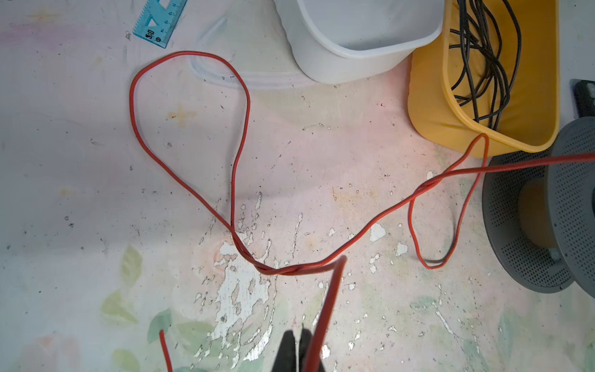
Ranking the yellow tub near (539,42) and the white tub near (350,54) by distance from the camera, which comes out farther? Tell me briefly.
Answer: The yellow tub, by depth.
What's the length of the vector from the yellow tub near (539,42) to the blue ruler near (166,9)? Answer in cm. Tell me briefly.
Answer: ~42.8 centimetres
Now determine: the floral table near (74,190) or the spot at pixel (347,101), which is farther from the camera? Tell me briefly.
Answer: The spot at pixel (347,101) is the more distant one.
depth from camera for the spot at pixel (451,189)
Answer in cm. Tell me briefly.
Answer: About 30.4 centimetres.
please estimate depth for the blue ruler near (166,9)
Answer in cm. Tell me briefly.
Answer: 24.9 centimetres, roughly.
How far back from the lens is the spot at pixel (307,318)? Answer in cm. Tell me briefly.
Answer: It's roughly 23.0 centimetres from the lens.
